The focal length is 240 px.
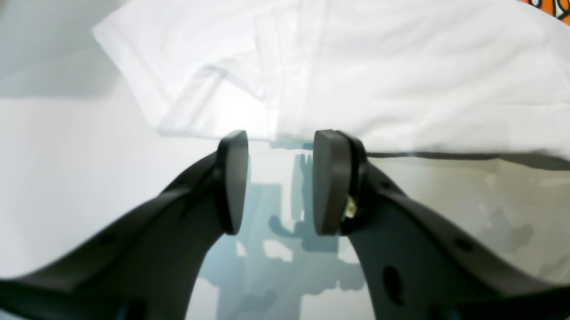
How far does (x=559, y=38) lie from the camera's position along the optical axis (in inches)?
6.08

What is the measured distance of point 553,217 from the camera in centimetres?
16.5

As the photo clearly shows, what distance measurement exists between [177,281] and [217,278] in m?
0.13

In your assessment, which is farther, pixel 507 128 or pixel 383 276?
pixel 507 128

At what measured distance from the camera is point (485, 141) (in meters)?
0.16

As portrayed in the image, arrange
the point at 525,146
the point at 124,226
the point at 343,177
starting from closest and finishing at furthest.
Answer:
the point at 124,226 → the point at 343,177 → the point at 525,146

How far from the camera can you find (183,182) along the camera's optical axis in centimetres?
8.4

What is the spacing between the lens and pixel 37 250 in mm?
200

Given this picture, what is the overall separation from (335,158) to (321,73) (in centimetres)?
10.8

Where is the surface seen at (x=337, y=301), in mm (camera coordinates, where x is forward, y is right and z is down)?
(180, 36, 104)

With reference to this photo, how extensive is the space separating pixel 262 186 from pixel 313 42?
0.363 ft

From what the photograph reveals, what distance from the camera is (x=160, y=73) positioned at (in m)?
0.18

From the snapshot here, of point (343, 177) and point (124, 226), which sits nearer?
point (124, 226)

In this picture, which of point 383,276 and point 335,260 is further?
point 335,260

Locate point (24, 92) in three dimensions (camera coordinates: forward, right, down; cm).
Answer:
(19.5, -21.8, -5.8)

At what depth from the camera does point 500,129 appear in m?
0.16

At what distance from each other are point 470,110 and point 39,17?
1.104ft

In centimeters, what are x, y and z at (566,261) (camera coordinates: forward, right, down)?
(16.5, 19.4, 7.0)

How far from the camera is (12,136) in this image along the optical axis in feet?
0.65

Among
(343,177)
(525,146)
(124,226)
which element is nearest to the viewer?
(124,226)

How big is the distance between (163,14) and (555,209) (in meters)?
0.32

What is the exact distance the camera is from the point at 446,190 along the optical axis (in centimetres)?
17.1

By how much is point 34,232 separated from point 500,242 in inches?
14.33
